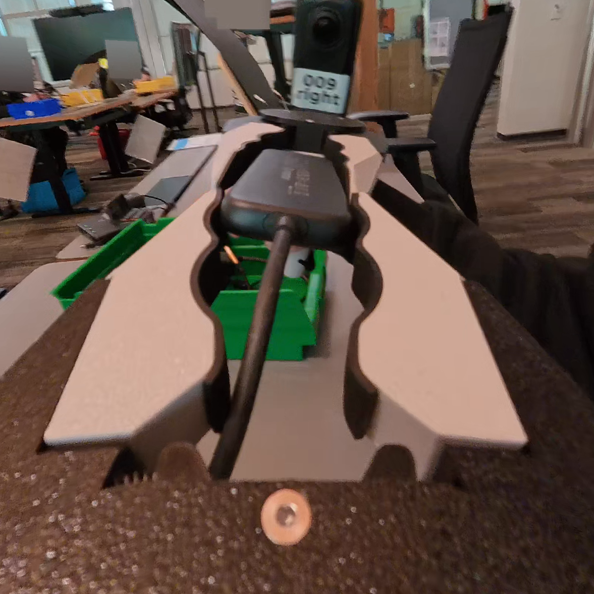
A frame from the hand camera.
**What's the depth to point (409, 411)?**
0.070 m

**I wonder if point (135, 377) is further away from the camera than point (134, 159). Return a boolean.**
false

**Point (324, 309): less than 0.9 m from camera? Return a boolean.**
true

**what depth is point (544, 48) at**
3.302 m

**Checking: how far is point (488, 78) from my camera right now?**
1.046 m

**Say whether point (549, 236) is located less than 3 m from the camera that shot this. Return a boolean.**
true

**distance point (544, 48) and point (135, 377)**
4.474 m

